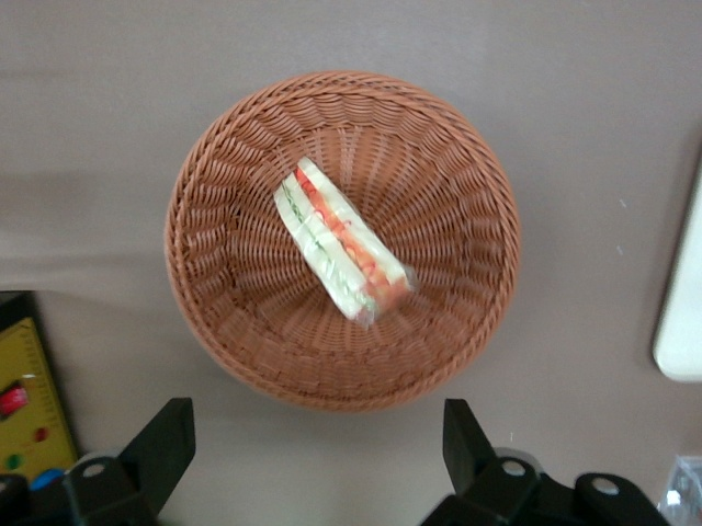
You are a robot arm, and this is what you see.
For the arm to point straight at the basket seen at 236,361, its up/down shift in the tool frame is 6.7 cm down.
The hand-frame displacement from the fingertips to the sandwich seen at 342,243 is 0.5 cm to the right, 4.7 cm up and 14.2 cm forward.
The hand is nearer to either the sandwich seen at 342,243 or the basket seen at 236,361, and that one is the sandwich.
